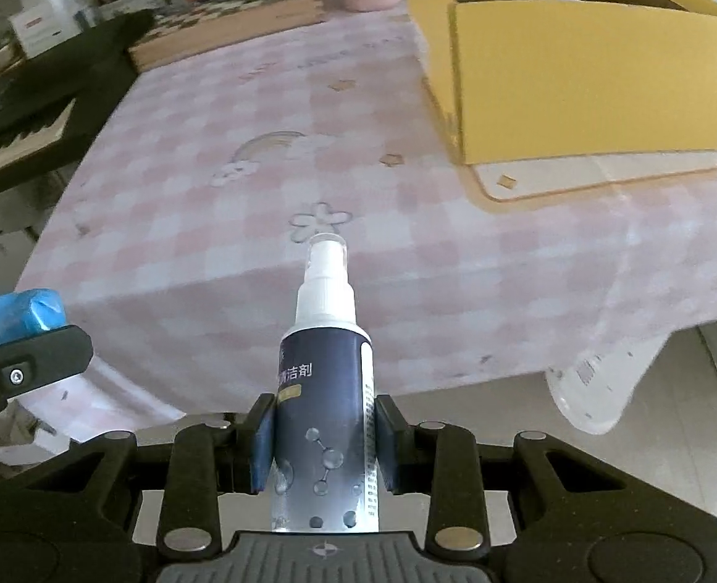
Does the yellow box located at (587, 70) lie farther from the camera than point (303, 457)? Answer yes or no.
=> Yes.
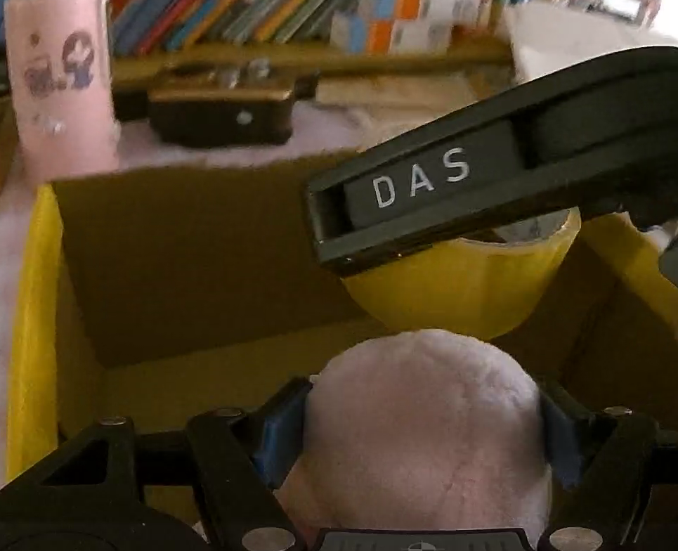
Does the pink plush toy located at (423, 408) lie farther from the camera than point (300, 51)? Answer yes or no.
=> No.
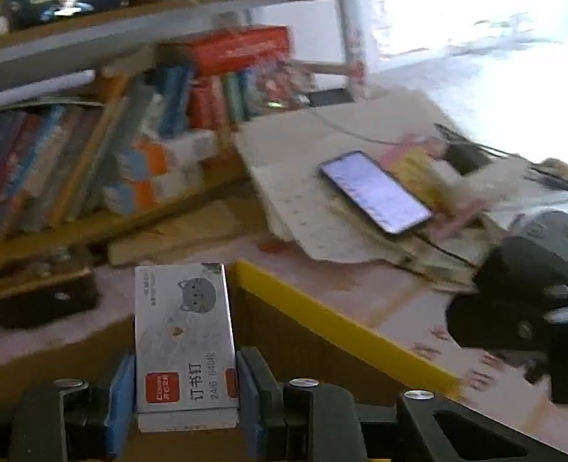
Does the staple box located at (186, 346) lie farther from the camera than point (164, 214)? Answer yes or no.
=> No.
